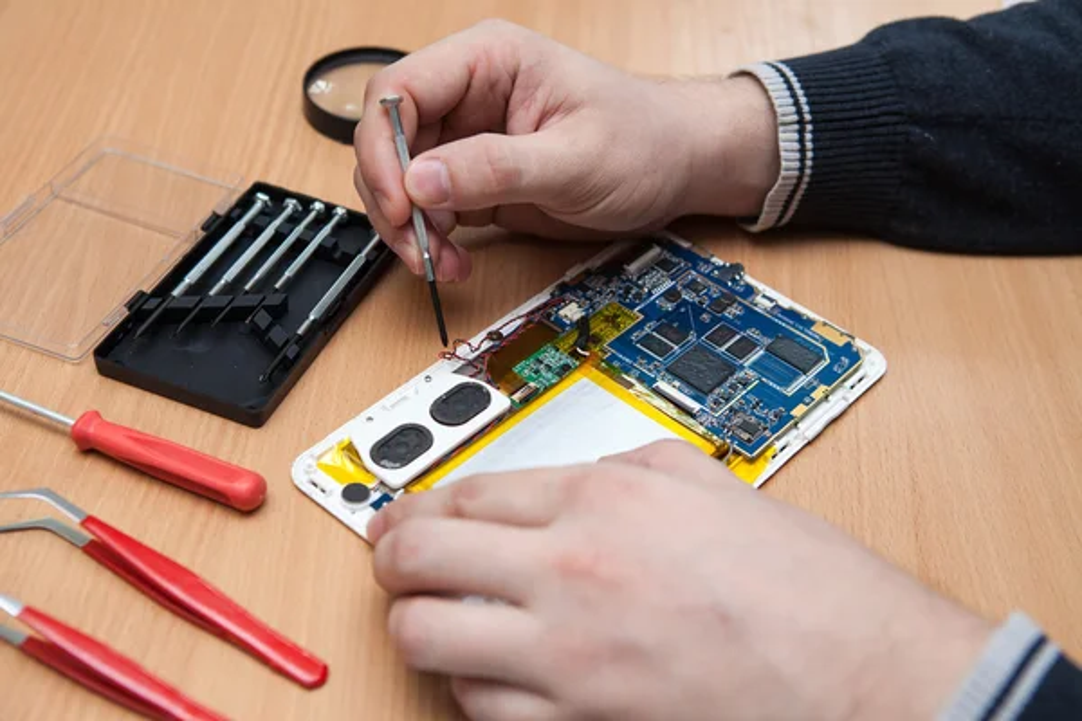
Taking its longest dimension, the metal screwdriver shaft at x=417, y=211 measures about 9.1 cm.
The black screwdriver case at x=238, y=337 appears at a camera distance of 56.7 cm.
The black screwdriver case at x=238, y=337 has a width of 6.1 cm.
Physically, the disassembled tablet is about 20.8 cm in length.
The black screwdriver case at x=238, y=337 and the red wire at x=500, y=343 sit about 9.4 cm from each other.
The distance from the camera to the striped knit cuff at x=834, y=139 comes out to 61.3 cm.
